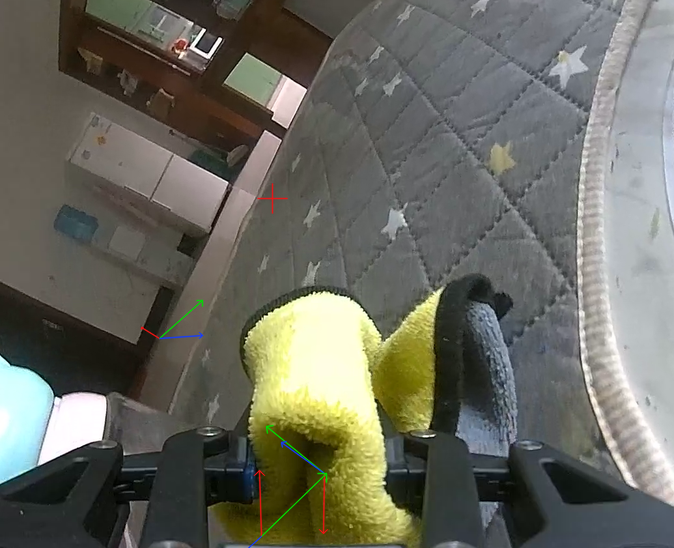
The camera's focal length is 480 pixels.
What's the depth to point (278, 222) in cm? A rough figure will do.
50 centimeters.
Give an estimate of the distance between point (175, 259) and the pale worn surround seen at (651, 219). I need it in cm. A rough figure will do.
419 centimeters.
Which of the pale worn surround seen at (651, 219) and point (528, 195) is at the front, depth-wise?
The pale worn surround seen at (651, 219).
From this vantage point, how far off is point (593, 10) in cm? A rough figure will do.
22 centimeters.
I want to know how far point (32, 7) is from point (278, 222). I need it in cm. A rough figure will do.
399 centimeters.
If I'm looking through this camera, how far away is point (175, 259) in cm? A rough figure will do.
406 centimeters.
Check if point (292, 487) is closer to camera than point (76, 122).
Yes.
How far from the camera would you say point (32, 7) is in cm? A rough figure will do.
292 centimeters.
